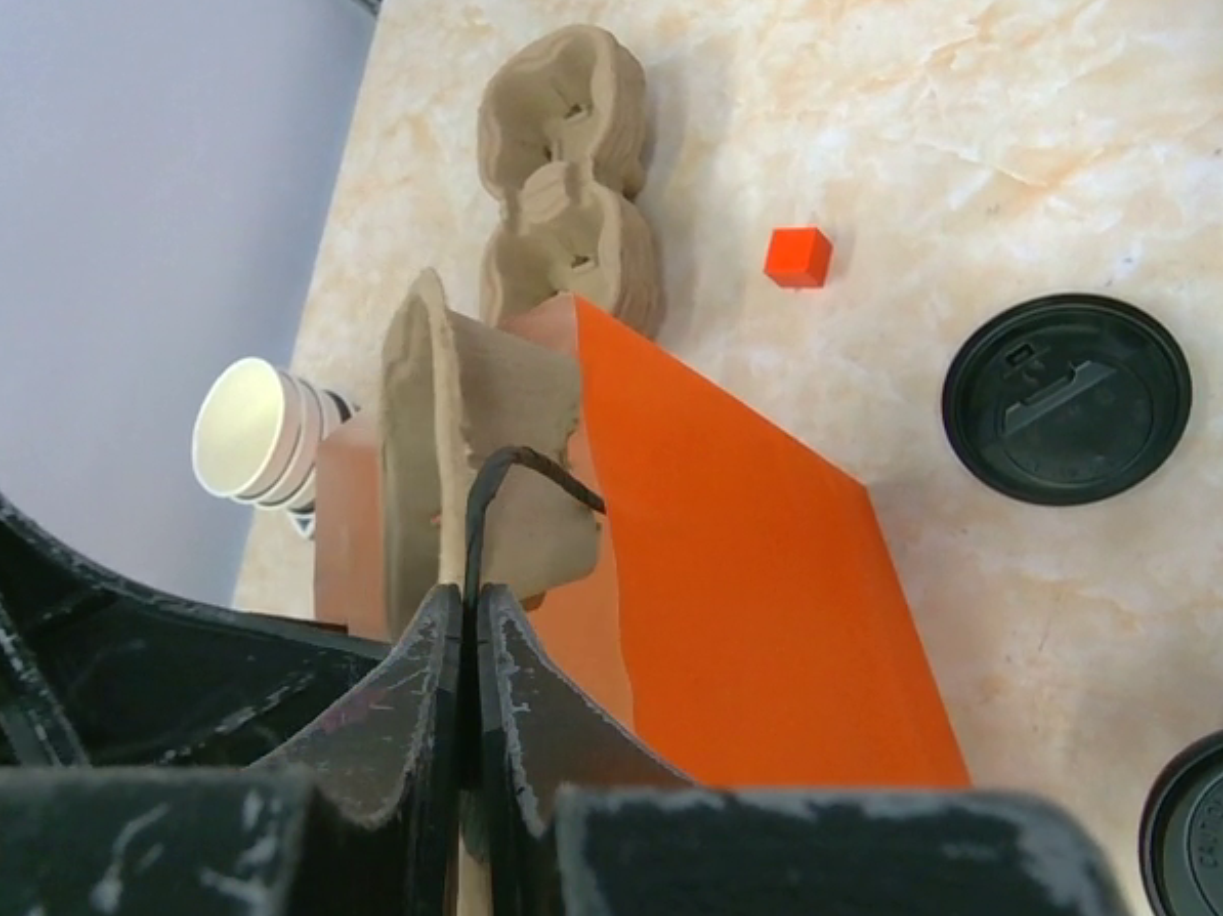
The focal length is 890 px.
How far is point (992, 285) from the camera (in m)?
0.431
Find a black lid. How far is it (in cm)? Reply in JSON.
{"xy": [1068, 386], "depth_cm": 38.7}
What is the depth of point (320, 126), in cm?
85.5
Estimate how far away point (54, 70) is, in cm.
67.3
